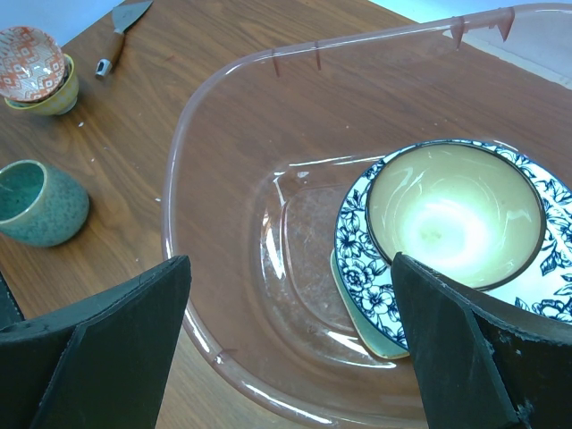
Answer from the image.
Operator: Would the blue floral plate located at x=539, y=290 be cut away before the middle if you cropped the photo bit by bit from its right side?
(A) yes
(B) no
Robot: (A) yes
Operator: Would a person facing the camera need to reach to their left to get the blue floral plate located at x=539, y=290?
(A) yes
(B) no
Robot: (A) yes
